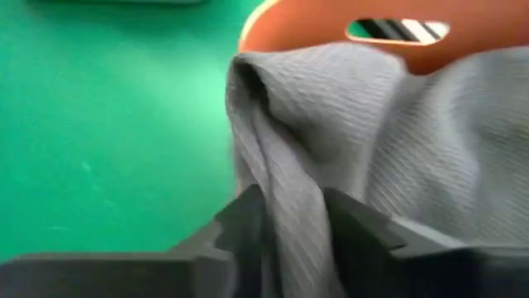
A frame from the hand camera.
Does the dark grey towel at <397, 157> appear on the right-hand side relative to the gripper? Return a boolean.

True

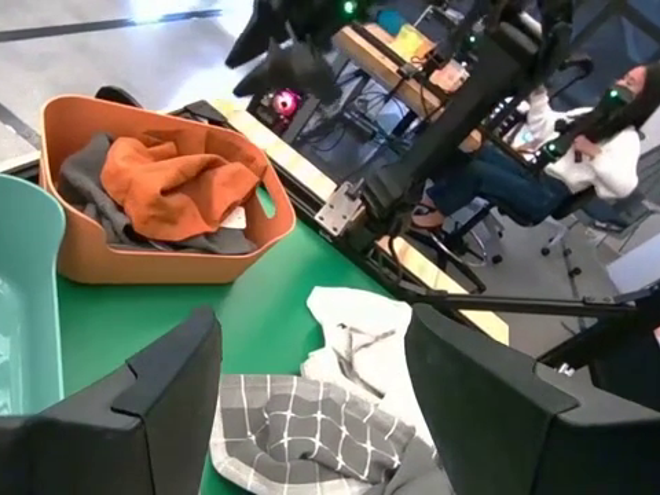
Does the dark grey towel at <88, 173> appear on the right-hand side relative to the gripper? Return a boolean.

False

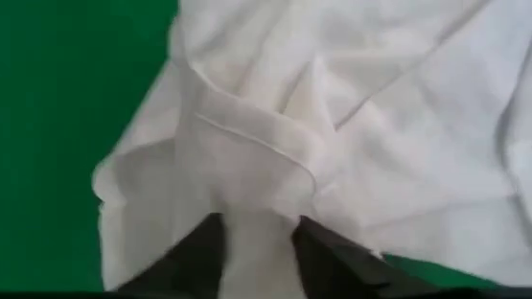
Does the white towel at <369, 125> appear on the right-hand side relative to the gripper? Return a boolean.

True

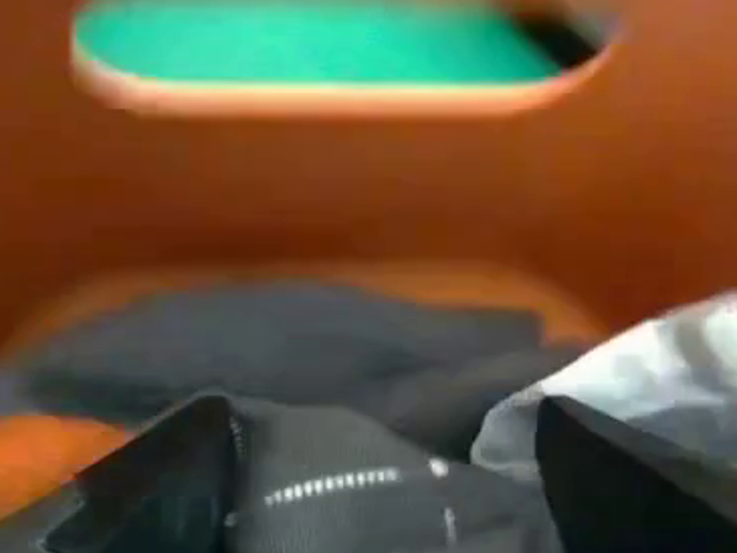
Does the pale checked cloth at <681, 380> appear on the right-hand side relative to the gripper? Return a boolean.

True

